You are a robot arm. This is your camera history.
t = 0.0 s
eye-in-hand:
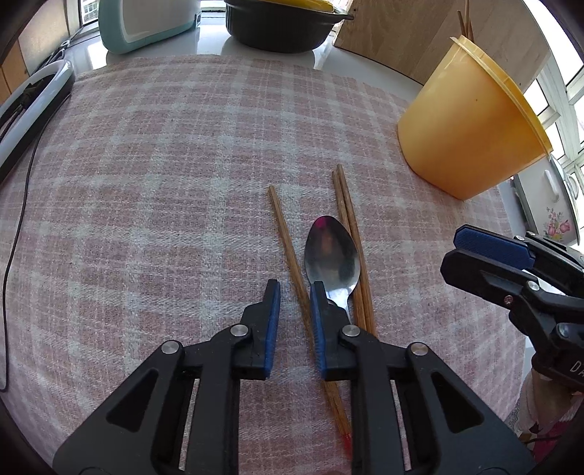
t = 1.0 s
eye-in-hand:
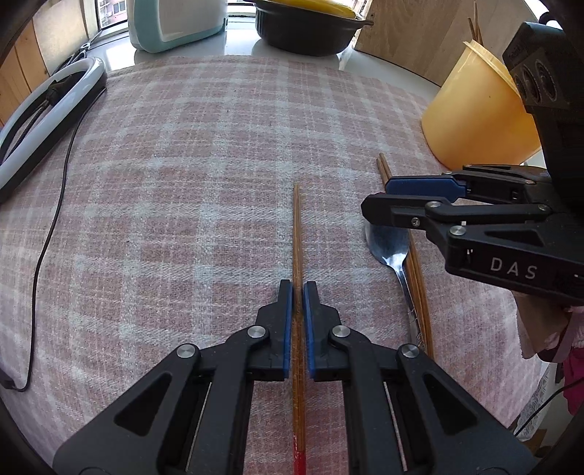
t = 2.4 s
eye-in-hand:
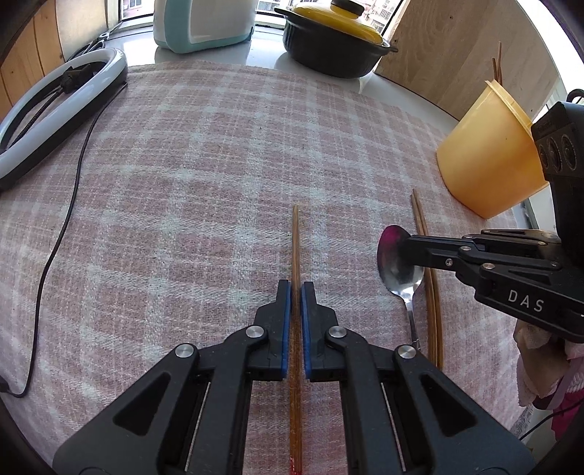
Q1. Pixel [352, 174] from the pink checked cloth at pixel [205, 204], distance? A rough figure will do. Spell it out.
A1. twelve centimetres

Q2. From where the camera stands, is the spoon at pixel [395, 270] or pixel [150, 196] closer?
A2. pixel [150, 196]

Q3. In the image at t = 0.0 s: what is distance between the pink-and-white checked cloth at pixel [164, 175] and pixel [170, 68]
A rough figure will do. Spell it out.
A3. fifteen centimetres

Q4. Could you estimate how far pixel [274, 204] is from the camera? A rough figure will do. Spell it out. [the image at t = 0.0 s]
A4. fourteen centimetres

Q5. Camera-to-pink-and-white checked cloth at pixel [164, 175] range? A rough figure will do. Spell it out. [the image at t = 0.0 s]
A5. thirteen centimetres

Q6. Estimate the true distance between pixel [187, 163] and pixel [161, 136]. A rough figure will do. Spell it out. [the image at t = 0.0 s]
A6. four centimetres

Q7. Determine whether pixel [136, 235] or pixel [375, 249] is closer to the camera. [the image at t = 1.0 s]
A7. pixel [136, 235]

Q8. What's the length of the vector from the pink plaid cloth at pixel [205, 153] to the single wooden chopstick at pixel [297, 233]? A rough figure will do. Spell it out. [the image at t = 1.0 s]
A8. nine centimetres

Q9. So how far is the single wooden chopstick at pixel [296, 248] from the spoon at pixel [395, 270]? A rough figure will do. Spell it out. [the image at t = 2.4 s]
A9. eight centimetres

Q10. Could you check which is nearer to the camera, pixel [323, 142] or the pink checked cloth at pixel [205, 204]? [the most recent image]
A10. the pink checked cloth at pixel [205, 204]

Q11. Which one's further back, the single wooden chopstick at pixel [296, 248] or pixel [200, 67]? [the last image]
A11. pixel [200, 67]

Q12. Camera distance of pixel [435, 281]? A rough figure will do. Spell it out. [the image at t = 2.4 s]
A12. sixteen centimetres

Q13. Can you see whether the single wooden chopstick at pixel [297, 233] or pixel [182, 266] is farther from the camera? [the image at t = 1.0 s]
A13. the single wooden chopstick at pixel [297, 233]

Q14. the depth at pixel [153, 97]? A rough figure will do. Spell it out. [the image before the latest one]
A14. sixteen centimetres

